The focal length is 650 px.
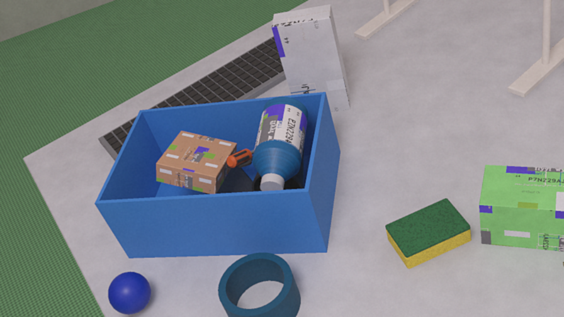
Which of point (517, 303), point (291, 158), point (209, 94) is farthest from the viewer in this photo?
point (209, 94)

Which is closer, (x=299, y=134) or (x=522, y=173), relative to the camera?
(x=522, y=173)

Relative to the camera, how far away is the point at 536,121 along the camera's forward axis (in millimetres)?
967

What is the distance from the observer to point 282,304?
78.5 centimetres

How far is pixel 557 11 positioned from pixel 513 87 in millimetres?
240

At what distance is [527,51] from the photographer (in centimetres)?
109.2

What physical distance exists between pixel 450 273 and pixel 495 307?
0.232 ft

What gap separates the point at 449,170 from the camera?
0.94m

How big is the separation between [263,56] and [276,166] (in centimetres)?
45.4

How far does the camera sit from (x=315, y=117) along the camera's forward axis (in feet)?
3.20

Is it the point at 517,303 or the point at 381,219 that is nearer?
the point at 517,303

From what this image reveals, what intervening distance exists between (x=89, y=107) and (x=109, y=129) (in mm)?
1464

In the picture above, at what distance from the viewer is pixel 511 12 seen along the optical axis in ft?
3.89

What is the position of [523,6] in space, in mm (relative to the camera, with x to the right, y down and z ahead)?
(441, -278, 1191)

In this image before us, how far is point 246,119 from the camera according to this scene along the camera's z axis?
1.00m

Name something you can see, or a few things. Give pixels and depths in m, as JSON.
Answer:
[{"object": "screwdriver", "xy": [239, 158], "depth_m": 0.875}, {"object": "box", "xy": [312, 54], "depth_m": 1.025}, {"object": "bottle", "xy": [280, 141], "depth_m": 0.853}, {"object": "sponge", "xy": [428, 233], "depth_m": 0.826}]

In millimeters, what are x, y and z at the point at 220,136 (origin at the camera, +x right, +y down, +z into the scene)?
(-97, -34, 1033)

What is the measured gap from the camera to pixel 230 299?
83.0 cm
